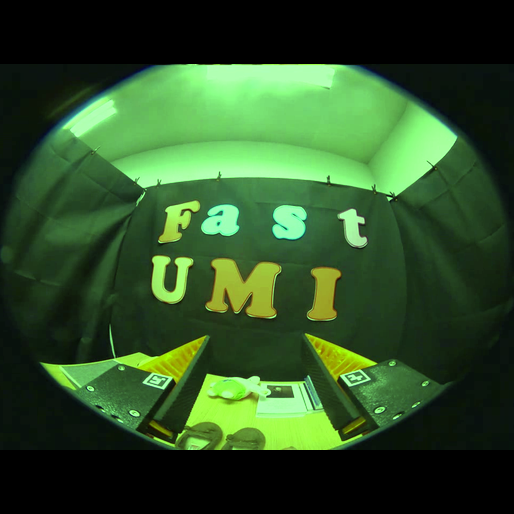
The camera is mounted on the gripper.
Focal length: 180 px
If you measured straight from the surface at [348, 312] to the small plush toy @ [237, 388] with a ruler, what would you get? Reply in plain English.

I'd say 0.668 meters.

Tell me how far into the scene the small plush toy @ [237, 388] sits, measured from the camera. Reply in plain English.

Looks like 0.422 meters.

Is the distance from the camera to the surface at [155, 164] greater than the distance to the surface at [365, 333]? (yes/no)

Yes

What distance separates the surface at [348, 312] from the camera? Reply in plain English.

It's 0.777 meters away.

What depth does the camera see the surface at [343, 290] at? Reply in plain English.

0.818 meters, roughly.

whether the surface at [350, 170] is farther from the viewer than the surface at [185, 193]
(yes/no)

Yes

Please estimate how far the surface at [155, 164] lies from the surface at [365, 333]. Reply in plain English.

It's about 2.779 meters.

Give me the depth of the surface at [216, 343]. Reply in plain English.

Its depth is about 0.777 meters.

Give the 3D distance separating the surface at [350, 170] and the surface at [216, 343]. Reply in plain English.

Roughly 2.278 meters.

